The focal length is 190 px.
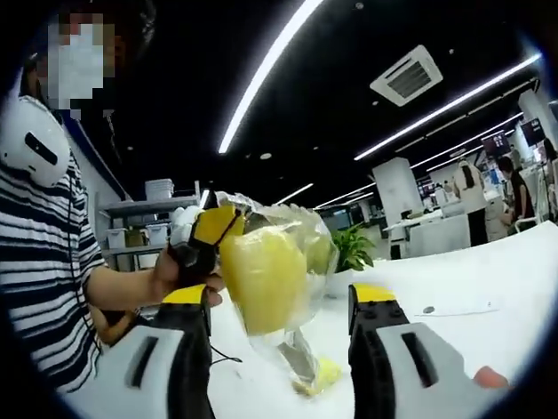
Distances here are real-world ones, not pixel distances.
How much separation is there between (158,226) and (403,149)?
5462 millimetres

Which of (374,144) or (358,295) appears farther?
(374,144)

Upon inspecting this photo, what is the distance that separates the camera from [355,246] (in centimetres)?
74.8

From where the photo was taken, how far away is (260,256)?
10.0 cm

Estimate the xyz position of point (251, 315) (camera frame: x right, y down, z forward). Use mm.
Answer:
(-16, 62, 96)

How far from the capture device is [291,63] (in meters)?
1.539

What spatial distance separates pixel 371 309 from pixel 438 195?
5.221m

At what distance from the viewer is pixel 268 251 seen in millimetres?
101

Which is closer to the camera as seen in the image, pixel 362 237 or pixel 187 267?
pixel 187 267

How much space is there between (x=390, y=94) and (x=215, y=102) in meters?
2.244

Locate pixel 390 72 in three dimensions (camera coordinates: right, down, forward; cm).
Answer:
(121.0, -147.0, 134.0)

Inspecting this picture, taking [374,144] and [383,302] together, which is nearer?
[383,302]

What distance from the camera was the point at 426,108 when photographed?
2.222m

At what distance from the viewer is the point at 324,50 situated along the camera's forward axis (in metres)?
1.338

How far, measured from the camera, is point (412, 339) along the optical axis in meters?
0.046

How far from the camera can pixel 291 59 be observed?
57.88 inches

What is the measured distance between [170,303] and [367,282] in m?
0.940
